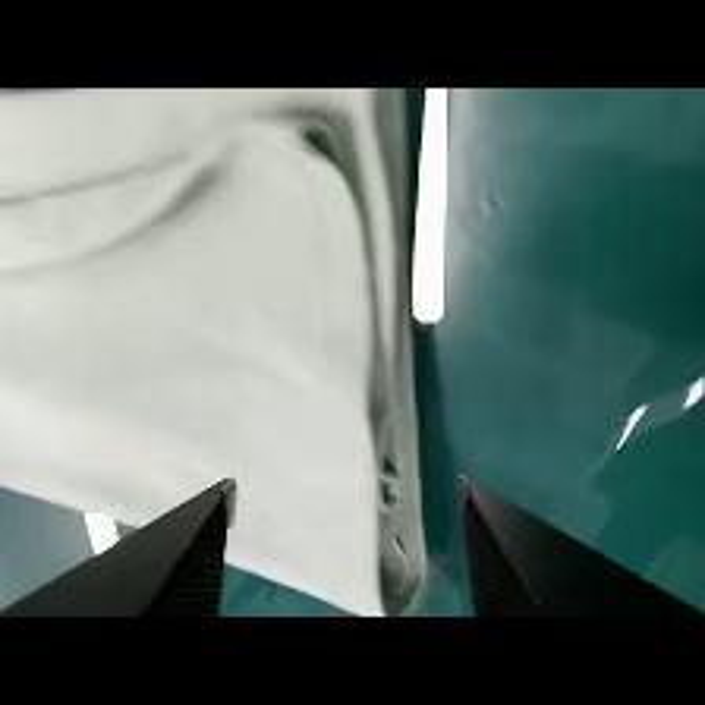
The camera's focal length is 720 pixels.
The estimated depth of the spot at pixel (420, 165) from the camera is 0.196 metres.
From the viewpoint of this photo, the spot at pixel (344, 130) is 0.191 metres away.
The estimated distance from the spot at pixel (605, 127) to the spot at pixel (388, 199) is 0.055 metres.
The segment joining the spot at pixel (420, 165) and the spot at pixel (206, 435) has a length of 0.134 metres.
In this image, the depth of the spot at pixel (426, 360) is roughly 0.225 metres.
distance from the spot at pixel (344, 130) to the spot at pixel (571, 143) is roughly 0.057 metres
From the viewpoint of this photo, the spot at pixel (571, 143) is 0.177 metres away.
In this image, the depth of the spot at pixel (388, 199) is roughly 0.195 metres.
